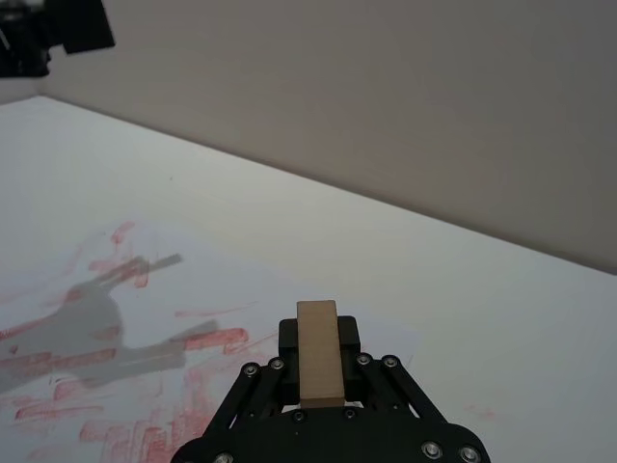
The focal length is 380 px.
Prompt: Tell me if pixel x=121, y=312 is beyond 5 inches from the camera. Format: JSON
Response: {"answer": true}

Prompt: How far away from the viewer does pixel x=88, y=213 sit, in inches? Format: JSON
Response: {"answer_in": 15}

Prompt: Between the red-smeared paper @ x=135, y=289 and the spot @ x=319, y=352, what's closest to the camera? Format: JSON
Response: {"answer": "spot @ x=319, y=352"}

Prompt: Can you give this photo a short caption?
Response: Robot gripper above a red-streaked white surface

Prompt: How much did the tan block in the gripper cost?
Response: Can't tell from the photo.

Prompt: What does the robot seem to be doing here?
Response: It seems to be holding a tan block, perhaps to make or wipe marks on the surface below.

